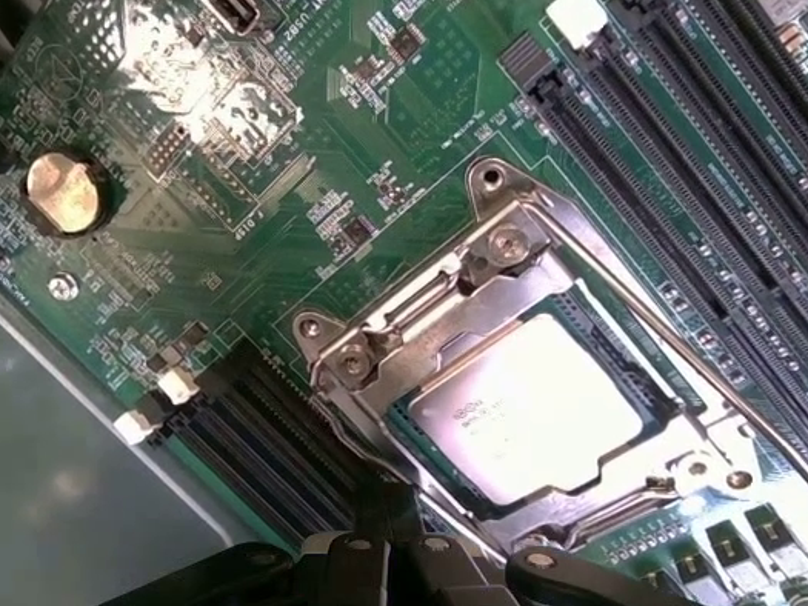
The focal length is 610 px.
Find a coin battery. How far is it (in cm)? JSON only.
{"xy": [65, 193], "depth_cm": 14.7}
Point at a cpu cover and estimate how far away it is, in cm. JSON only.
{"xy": [456, 286], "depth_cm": 13.4}
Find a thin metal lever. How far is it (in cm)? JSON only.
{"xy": [422, 309], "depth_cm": 13.8}
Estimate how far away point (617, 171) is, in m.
0.12
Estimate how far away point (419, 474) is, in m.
0.16
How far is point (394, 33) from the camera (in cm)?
12.2
